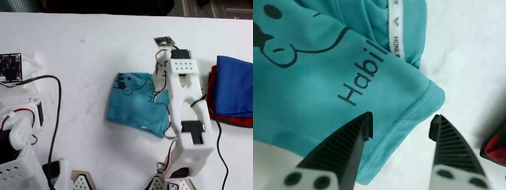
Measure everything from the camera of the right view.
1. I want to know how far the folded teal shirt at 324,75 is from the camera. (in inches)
6.1 in
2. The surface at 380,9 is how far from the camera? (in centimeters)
13.5 cm
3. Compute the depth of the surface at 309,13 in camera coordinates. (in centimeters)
14.0 cm
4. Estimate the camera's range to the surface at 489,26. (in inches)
5.8 in
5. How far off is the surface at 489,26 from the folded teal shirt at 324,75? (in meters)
0.145 m
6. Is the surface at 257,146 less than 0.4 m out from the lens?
yes
